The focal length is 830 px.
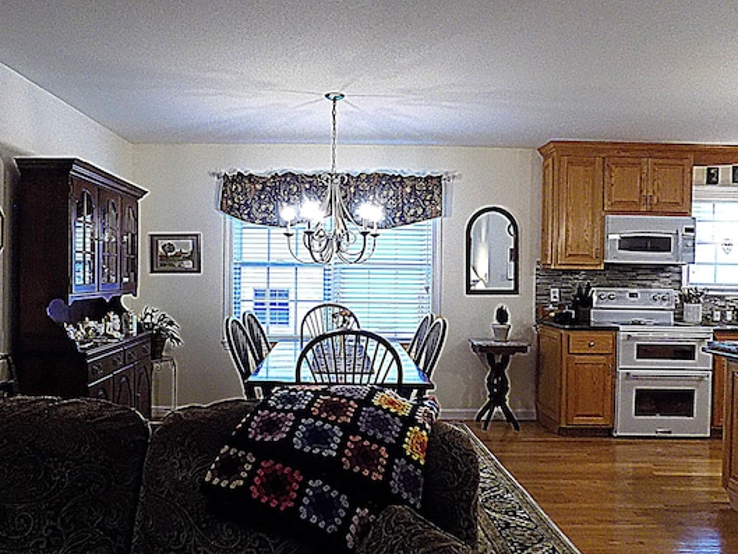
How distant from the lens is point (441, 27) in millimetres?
3824

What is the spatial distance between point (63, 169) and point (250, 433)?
3225 mm

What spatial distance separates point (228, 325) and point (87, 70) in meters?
2.14

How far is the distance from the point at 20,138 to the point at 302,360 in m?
2.16

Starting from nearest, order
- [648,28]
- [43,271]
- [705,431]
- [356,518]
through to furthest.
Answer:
[356,518]
[648,28]
[43,271]
[705,431]

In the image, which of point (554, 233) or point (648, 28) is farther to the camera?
point (554, 233)

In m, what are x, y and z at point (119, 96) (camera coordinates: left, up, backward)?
(1.64, 1.18, -5.37)

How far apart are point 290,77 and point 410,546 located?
365 cm

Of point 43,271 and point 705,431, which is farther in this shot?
point 705,431

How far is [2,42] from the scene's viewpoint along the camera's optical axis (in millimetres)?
4129

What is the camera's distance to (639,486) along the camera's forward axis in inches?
208

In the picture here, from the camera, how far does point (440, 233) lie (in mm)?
7496

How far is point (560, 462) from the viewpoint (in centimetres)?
587

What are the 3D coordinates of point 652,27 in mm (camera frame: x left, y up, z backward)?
(-1280, 1129, -3789)

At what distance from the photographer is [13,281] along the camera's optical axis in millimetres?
4715

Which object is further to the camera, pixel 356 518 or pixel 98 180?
pixel 98 180

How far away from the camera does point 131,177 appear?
734 centimetres

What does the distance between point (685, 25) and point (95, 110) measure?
3.98 metres

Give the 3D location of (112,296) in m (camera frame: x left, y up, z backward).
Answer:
(1.79, -0.14, -5.71)

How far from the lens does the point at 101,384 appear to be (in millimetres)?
4947

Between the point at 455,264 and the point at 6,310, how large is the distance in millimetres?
4044

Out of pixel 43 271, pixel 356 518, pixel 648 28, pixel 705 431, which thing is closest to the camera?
pixel 356 518

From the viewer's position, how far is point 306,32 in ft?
12.9
